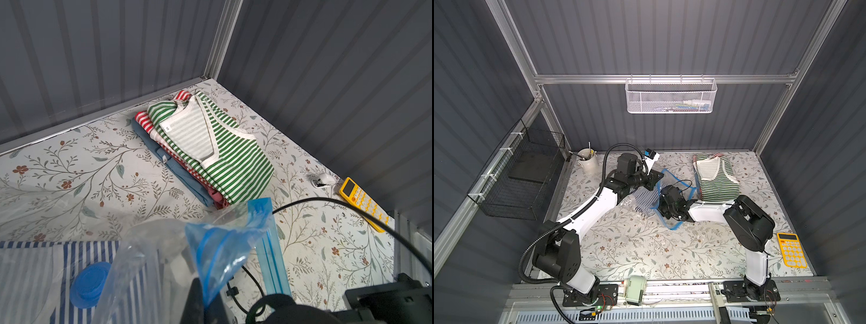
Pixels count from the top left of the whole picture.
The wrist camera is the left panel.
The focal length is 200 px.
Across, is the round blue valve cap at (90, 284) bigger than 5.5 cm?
nope
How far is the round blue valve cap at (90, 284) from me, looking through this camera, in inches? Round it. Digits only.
10
